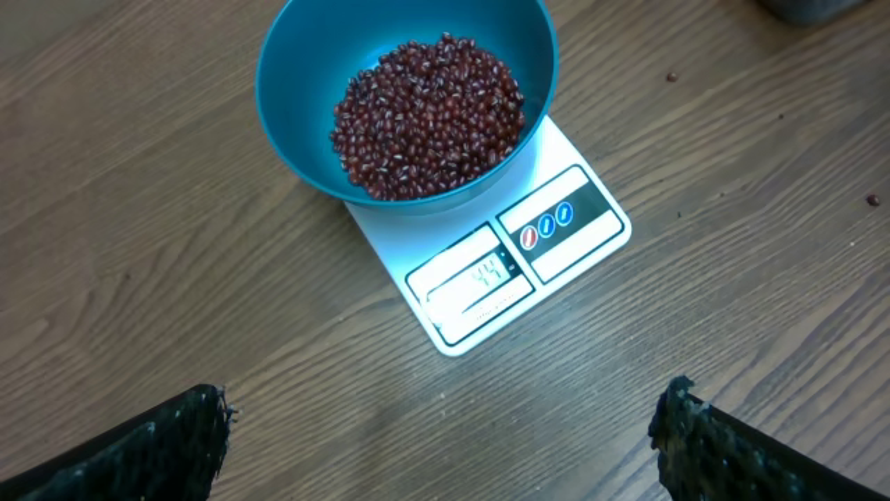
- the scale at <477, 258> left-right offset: 21mm right
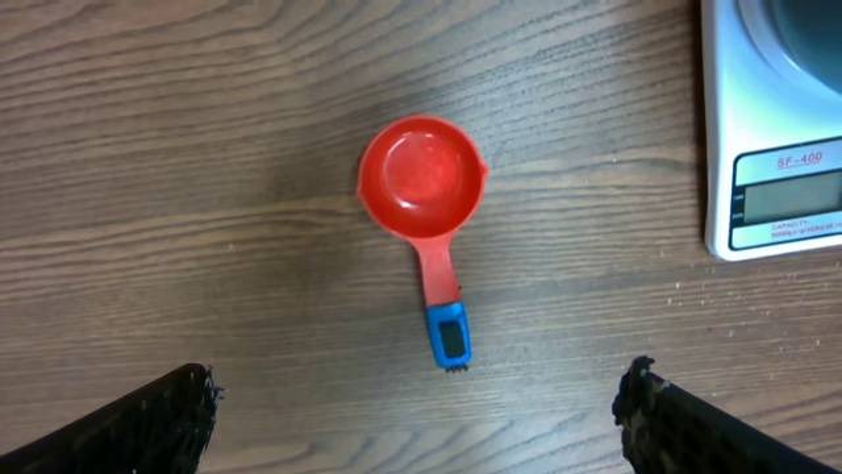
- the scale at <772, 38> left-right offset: 162mm right
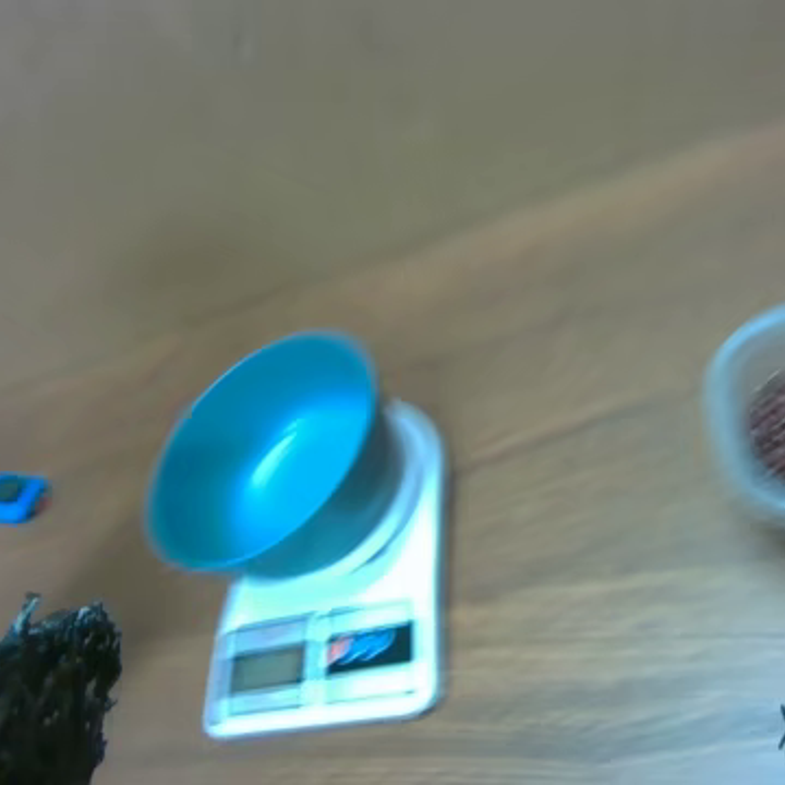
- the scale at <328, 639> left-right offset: 84mm left
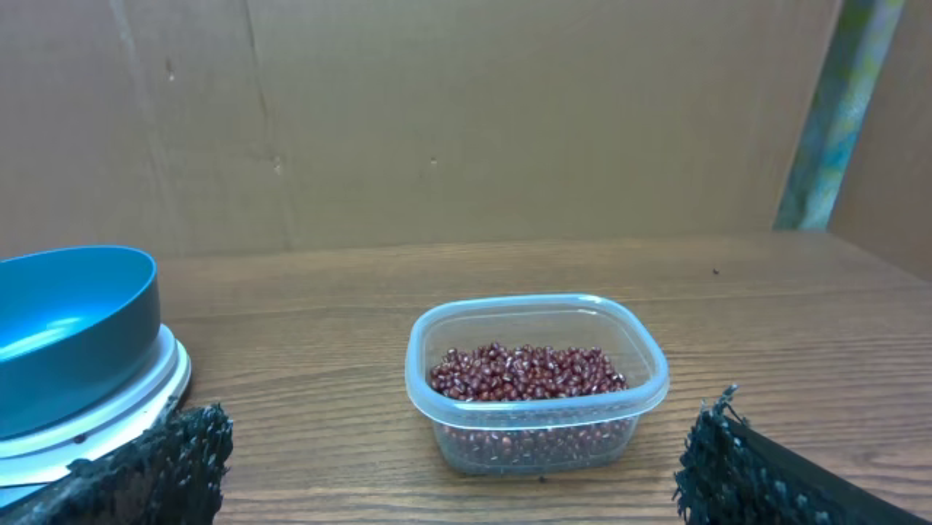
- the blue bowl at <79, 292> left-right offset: 316mm left
